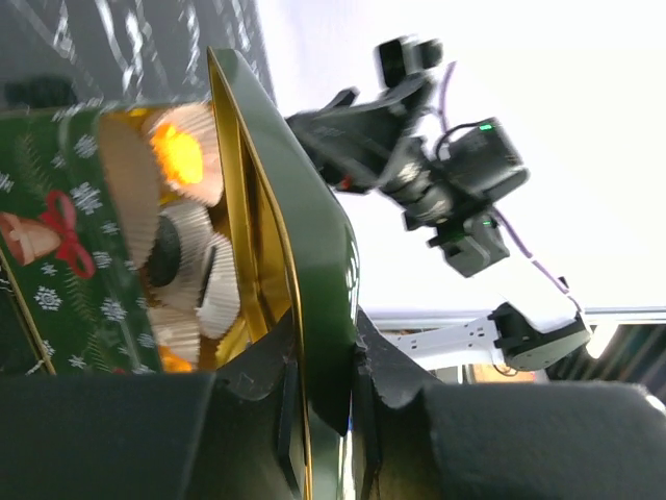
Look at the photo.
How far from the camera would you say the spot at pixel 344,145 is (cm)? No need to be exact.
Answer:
30 centimetres.
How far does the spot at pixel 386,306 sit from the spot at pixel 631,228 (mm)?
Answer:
539 millimetres.
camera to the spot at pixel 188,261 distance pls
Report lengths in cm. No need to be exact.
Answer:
27 centimetres.
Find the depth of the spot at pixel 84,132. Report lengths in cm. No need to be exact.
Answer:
14 centimetres.
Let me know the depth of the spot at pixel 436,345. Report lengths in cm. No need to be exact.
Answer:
64 centimetres.
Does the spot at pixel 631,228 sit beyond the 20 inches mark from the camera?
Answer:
Yes.
